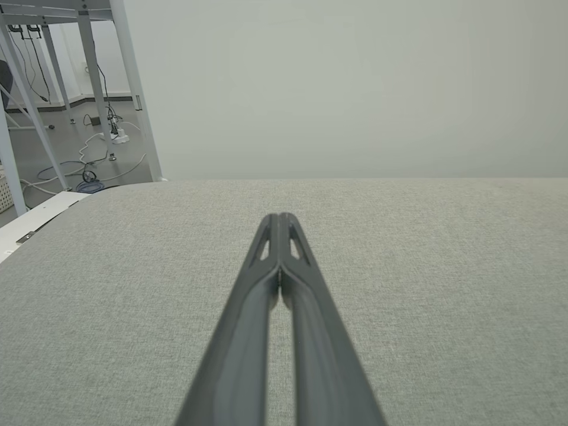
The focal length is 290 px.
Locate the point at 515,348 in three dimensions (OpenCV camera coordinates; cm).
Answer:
(18.1, 10.6, 23.1)

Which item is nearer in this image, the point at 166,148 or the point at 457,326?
the point at 457,326

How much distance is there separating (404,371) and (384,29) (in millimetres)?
617

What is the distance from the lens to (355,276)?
291 millimetres

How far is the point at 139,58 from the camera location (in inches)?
23.83

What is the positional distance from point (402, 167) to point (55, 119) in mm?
2773

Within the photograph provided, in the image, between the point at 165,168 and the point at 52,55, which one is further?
the point at 52,55

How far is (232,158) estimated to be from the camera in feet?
2.43

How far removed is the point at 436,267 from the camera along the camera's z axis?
30.1cm

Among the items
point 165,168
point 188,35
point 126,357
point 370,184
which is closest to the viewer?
point 126,357

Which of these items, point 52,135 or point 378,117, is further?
point 52,135

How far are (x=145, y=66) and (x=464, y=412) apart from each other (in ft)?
2.49

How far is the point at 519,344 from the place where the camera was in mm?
233

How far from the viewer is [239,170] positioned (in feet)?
2.48

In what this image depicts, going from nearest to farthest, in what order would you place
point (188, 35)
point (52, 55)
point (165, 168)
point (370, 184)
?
point (370, 184) → point (188, 35) → point (165, 168) → point (52, 55)

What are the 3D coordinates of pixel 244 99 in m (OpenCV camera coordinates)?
(-0.091, -0.264, 0.654)

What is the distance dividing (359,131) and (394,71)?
145 mm

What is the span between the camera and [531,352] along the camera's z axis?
0.23m

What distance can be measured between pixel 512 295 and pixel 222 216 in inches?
12.54

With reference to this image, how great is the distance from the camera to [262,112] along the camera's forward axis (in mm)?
671

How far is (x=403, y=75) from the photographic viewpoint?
624mm

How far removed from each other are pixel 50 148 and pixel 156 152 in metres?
0.82

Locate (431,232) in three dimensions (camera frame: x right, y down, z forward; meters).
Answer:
(0.174, 0.023, 0.348)
